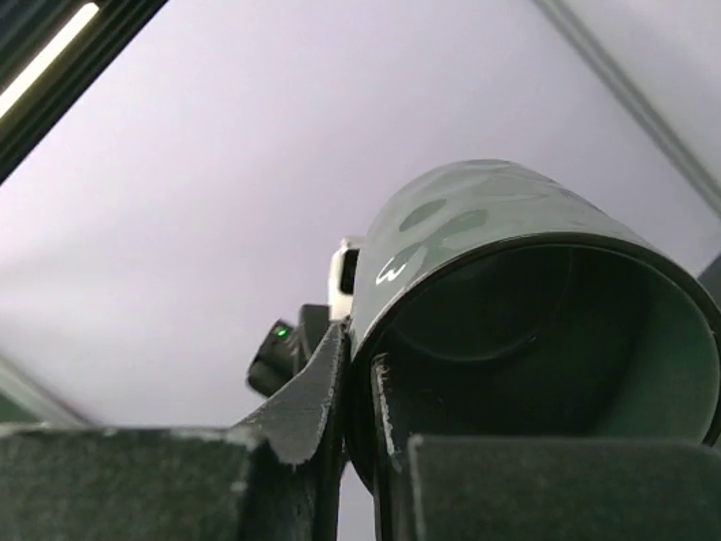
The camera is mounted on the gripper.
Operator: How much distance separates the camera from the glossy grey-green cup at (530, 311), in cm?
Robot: Its depth is about 19.5 cm.
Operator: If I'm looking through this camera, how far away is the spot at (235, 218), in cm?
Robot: That's 81.4 cm.
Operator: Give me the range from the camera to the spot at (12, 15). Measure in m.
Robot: 1.680 m, roughly.
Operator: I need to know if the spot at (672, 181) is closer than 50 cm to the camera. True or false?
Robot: False
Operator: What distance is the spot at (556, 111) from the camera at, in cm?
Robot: 87.4 cm or so.
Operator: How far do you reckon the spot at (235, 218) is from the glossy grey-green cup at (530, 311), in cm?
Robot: Around 67.5 cm.
